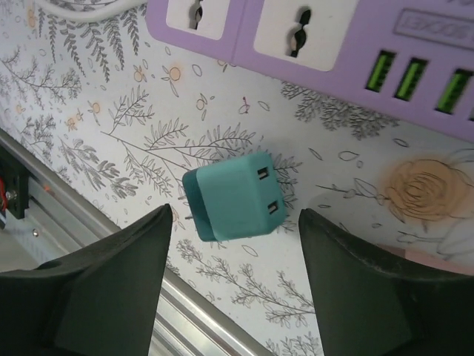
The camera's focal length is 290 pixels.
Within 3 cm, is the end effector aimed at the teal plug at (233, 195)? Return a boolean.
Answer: True
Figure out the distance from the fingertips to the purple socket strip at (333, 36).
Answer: Roughly 9.1 cm.
